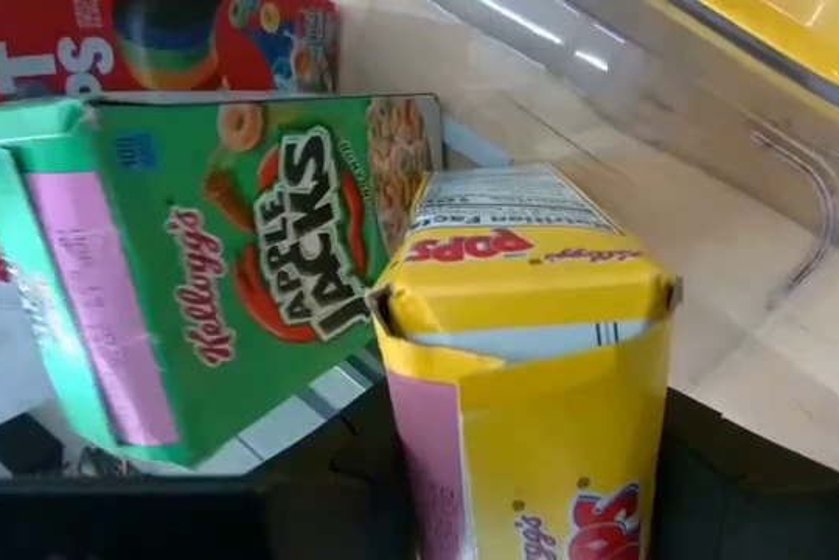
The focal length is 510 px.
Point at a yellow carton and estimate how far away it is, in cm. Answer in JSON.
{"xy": [511, 358], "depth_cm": 5.8}
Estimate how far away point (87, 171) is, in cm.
7.9
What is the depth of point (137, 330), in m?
0.089
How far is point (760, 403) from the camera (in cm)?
17.2
